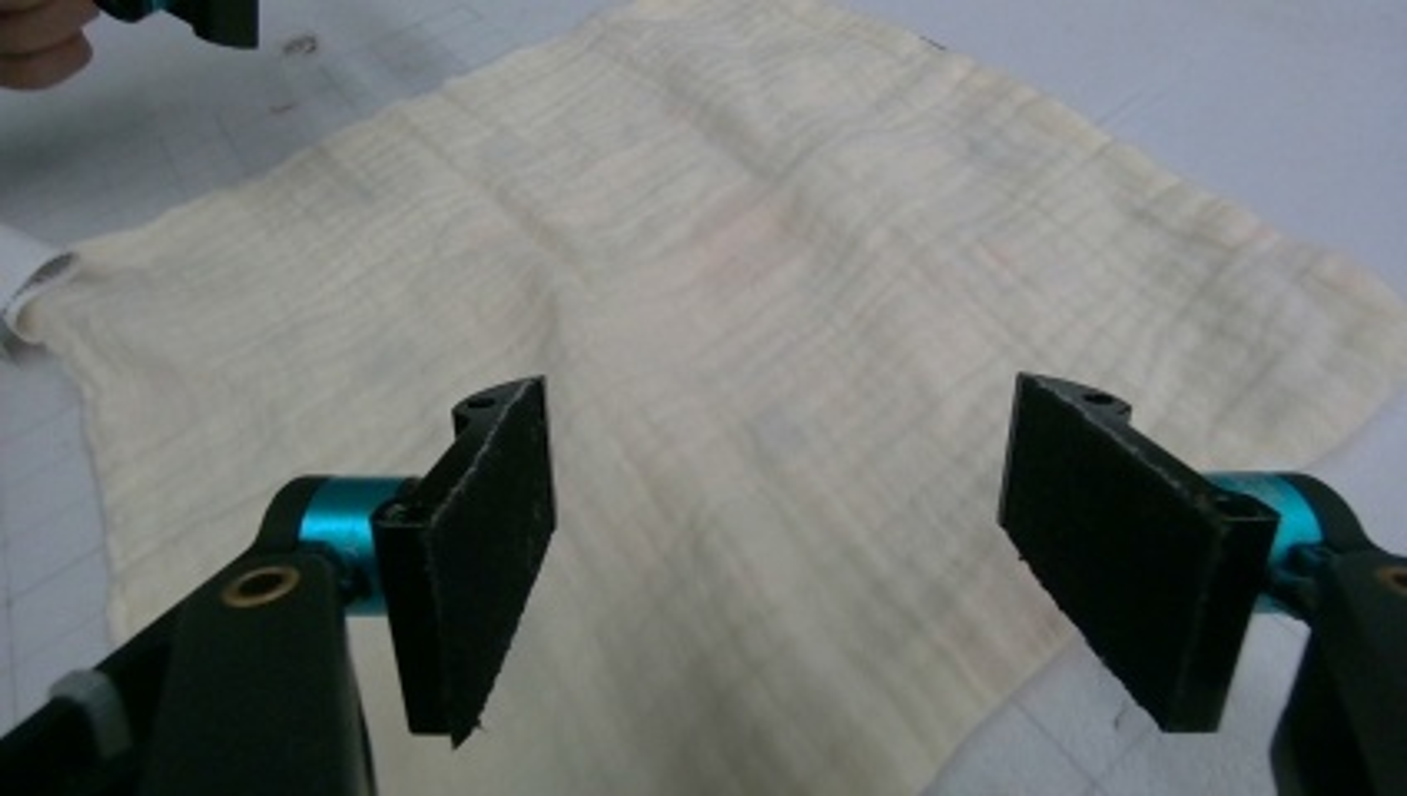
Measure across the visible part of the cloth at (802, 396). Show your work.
Actual size ~ 33.5 cm
Endpoints: (87, 396), (1385, 396)
Apparent size = 1385 - 87 = 1298 px
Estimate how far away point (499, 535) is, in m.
0.08
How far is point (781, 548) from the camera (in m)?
0.15
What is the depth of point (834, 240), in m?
0.21
